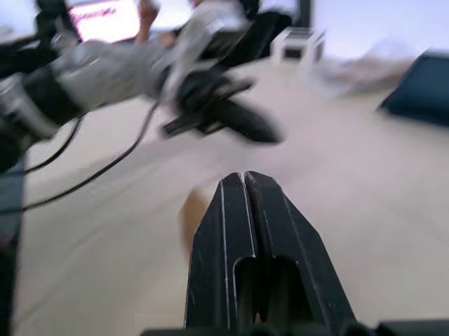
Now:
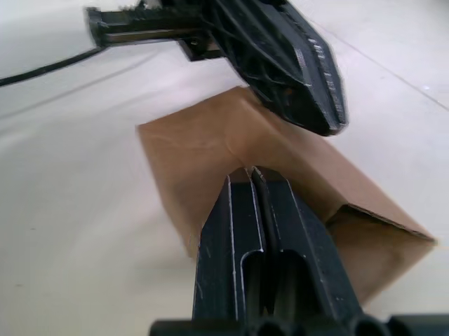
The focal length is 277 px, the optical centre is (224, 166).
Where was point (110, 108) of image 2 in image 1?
[159, 226]
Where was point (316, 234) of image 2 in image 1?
on the gripper
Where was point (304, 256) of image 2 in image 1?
on the gripper
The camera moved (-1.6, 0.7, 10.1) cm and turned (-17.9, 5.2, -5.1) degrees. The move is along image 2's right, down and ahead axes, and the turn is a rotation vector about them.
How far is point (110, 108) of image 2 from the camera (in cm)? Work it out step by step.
Same point in image 1: (159, 226)
Lens distortion: small
Without the rotation = (159, 226) rotated by (17.9, -5.2, 5.1) degrees = (132, 132)
Shift in y = 132 - 108 = 24 px
Pixels from centre = 132 - 166 = -34 px
Depth = (focal length * move down - pixels from centre * move ahead) / shift = (277 * 0.7 - (-34) * 10.1) / 24 = (193.9 - (-343.4)) / 24 = 537.3 / 24 = 22.4 cm
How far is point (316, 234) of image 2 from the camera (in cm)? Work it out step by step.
Same point in image 1: it moves with the camera, so can't triangulate
Estimated depth ~ 6.5 cm
